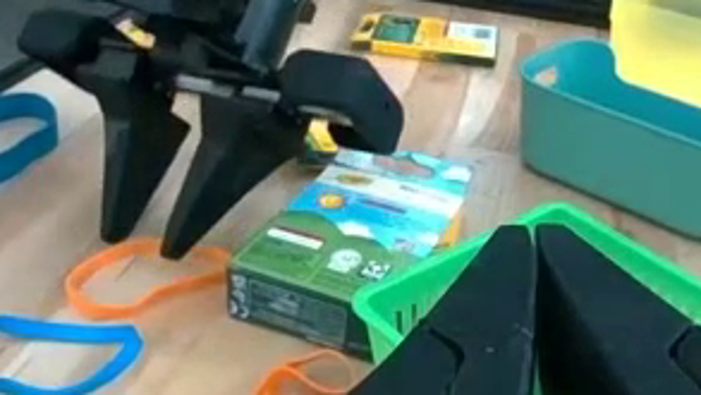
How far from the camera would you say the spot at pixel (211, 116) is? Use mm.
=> 359 millimeters
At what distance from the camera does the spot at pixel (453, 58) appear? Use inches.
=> 24 inches
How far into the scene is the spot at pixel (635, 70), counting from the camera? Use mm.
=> 576 millimeters
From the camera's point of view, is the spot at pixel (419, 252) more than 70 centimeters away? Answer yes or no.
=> No
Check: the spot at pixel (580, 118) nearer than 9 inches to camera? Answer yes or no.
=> No
